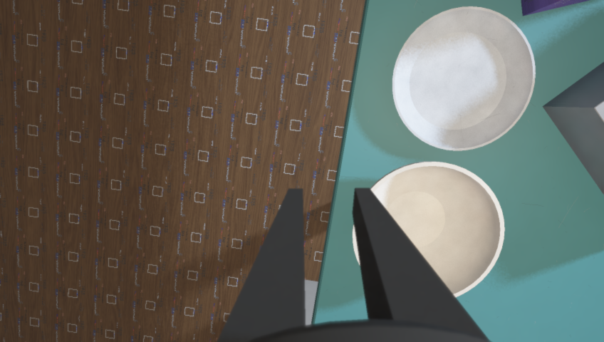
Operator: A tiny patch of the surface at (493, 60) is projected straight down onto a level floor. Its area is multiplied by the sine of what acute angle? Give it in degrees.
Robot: 90
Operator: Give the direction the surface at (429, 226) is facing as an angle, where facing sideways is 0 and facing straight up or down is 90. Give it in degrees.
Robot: 90
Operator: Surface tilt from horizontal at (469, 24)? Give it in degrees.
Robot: 34
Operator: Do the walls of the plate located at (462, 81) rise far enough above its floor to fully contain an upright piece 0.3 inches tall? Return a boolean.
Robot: true
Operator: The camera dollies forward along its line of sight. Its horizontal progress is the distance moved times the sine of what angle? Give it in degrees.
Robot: 11
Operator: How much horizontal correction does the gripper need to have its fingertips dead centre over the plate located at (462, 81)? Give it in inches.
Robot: 5.8
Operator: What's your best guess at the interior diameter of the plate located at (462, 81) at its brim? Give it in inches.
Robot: 5.2
